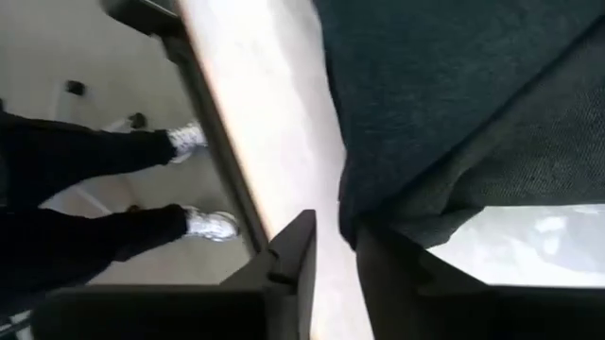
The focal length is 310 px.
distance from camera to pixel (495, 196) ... 14.5 cm
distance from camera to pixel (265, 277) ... 6.1 cm
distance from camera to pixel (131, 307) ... 3.4 cm
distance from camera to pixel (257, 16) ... 22.2 cm
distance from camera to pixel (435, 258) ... 7.0 cm
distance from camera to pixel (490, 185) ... 14.5 cm
